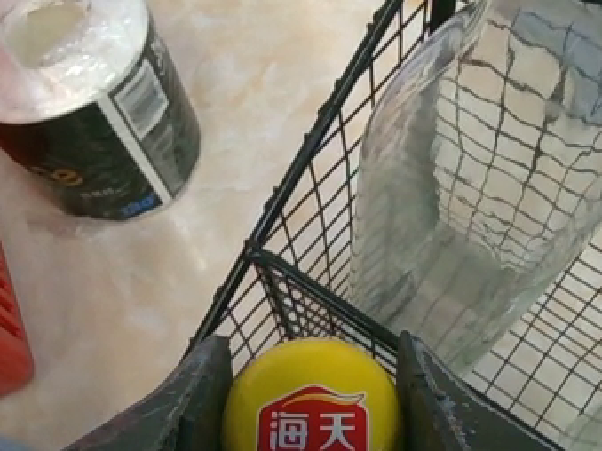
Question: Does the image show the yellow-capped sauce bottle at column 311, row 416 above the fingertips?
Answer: no

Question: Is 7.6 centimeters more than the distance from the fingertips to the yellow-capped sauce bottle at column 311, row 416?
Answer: yes

